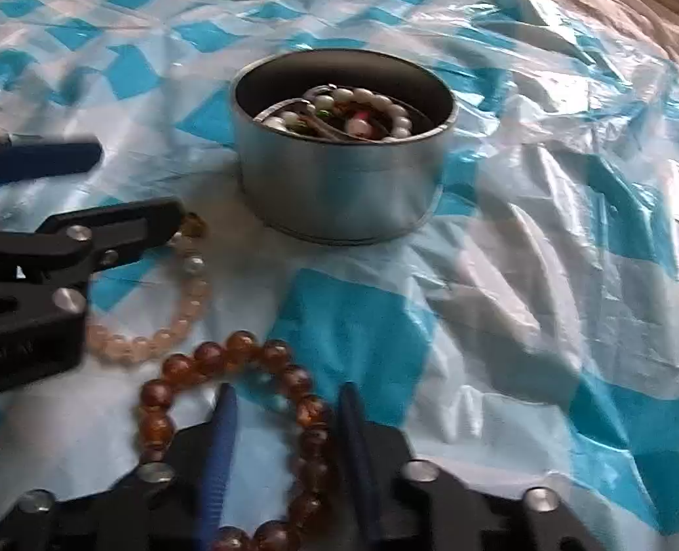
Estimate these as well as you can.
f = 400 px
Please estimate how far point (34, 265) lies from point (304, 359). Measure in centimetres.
8.9 centimetres
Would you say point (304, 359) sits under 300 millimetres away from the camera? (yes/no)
yes
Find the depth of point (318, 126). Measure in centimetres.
16.5 centimetres
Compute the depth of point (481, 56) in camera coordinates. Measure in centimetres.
27.0 centimetres
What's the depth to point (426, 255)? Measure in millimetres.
157 millimetres
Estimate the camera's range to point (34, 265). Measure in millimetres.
76 millimetres
